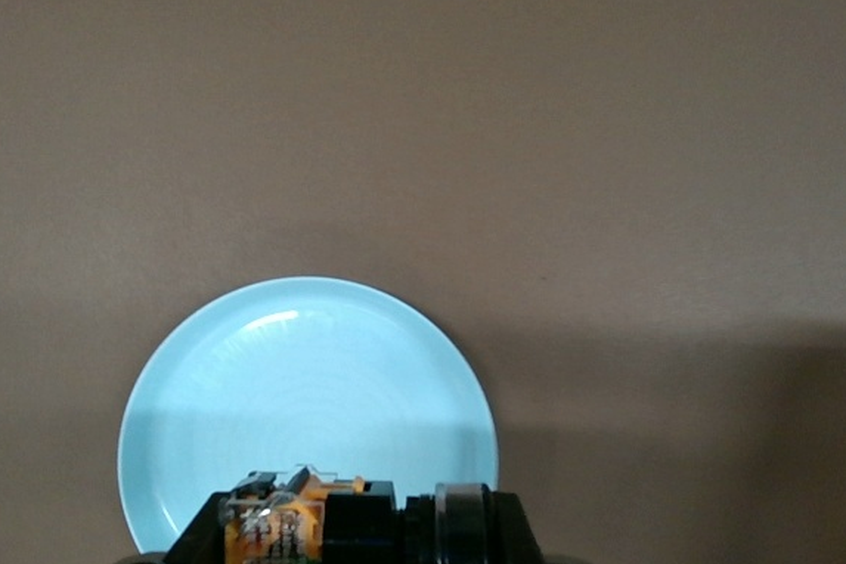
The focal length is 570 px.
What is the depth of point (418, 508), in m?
0.14
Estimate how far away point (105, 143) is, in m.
0.29
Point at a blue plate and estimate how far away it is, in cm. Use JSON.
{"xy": [316, 372], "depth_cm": 29.1}
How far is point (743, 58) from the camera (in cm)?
30.3
